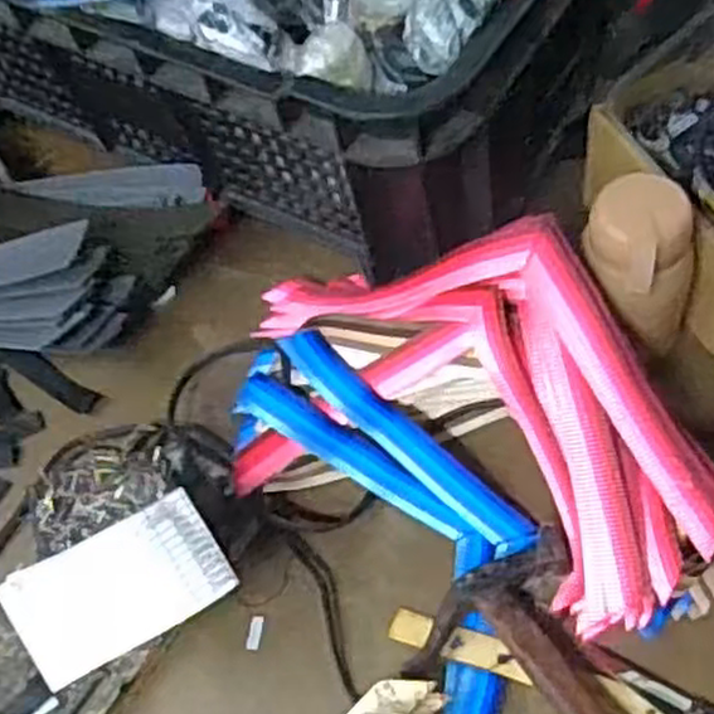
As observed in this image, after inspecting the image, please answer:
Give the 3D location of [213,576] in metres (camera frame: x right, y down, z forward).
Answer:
(-0.075, 0.116, 0.490)

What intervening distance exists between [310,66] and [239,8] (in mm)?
56

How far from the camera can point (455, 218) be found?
600mm

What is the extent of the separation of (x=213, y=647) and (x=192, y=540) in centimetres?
10.3

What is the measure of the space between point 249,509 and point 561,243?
10.19 inches

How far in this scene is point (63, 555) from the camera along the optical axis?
0.47m

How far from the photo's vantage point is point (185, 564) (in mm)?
484

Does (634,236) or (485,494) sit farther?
(485,494)

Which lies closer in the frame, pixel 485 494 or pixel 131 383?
pixel 485 494

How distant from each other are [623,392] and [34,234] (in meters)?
0.40

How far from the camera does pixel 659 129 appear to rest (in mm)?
594

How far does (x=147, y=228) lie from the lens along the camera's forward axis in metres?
0.67

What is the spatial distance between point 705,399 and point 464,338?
197 mm

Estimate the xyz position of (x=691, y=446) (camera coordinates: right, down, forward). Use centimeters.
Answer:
(19.4, 5.2, 50.8)

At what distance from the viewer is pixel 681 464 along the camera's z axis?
1.641ft

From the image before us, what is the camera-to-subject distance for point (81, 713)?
53.4 centimetres

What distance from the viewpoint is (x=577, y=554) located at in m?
0.53

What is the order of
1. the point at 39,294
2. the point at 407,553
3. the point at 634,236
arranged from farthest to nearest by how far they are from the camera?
the point at 39,294
the point at 407,553
the point at 634,236

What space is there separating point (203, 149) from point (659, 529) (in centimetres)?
41.7

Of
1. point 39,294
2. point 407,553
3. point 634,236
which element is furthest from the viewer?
point 39,294

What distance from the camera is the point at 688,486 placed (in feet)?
1.62

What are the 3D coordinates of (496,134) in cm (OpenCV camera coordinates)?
(10.6, -16.8, 69.0)

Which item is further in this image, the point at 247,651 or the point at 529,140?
the point at 529,140
